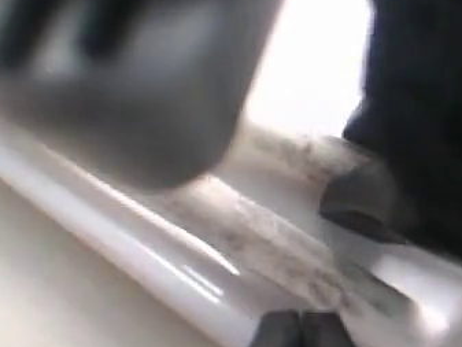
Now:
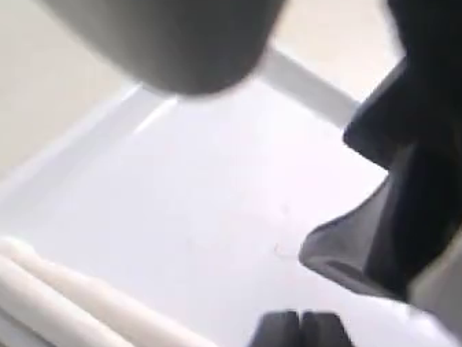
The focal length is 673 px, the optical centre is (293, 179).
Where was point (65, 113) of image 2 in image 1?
out of view
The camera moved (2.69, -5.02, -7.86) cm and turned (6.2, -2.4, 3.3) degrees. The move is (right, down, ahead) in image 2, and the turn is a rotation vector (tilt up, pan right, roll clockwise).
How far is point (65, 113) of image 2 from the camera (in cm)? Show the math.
Match in image 1: out of view, so can't triangulate
Depth by eye ≈ 32.1 cm
